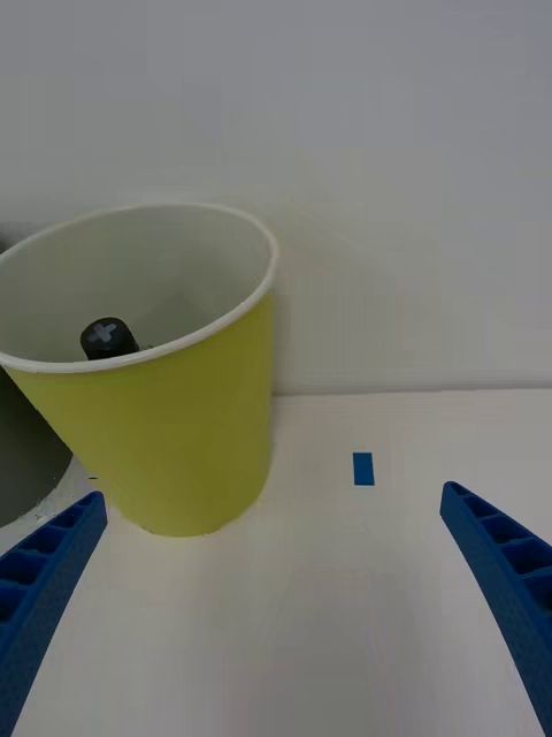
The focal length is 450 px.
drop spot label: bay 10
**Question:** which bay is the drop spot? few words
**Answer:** Bay 10

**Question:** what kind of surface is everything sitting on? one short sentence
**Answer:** It's a plain white surface up against a pale wall.

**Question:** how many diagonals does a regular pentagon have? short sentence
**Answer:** A regular pentagon has five diagonals.

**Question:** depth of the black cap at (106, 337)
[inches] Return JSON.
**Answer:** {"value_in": 11.1}

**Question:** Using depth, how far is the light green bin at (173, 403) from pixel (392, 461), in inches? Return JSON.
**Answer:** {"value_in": 10.3}

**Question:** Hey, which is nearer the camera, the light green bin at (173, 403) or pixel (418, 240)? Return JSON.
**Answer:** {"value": "light green bin at (173, 403)"}

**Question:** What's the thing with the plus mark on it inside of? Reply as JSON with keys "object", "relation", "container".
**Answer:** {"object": "black-topped item with a plus mark", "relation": "in", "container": "yellow-green container with a white rim"}

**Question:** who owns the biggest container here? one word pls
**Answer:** Unknown

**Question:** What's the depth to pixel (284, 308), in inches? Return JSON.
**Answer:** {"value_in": 17.4}

